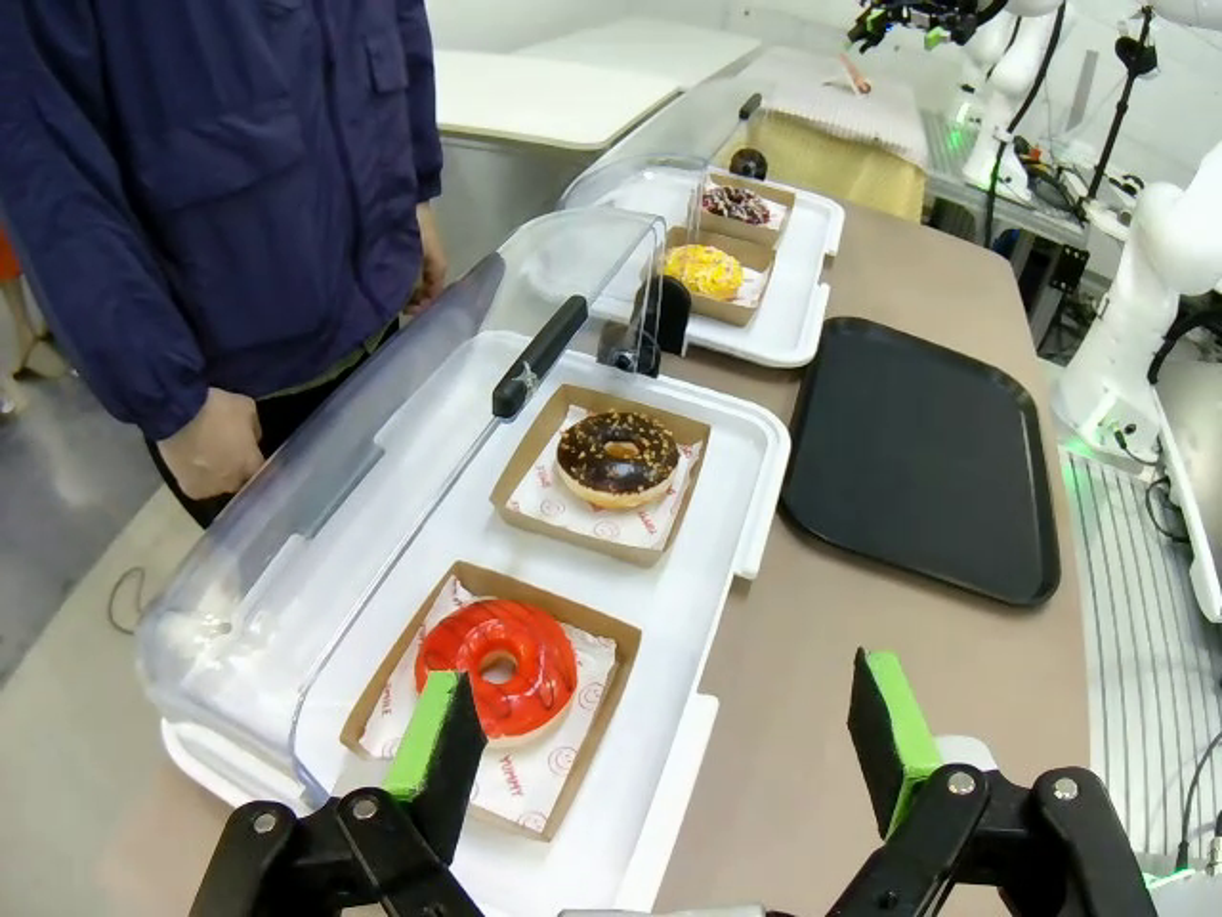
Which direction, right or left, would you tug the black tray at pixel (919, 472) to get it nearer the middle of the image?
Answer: left
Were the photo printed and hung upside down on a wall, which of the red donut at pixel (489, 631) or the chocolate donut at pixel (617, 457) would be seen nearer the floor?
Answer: the chocolate donut
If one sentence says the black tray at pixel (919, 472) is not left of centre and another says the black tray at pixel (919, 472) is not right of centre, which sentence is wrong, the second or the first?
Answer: the second
